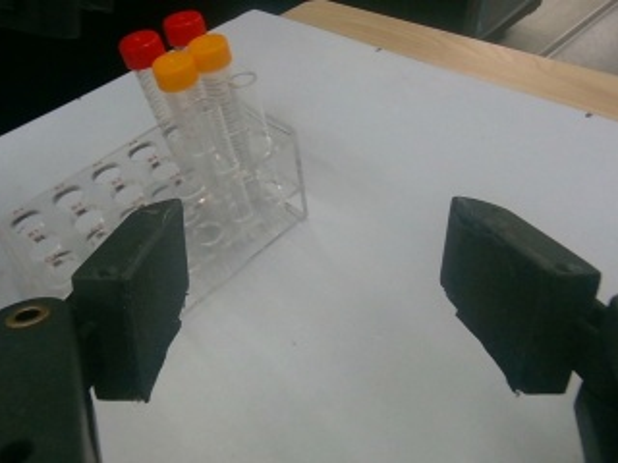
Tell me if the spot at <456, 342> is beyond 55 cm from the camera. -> no
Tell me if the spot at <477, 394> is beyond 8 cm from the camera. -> yes
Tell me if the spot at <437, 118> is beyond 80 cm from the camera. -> no
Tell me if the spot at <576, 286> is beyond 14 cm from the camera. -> no
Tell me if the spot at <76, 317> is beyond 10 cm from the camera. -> no
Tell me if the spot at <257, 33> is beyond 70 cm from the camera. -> no
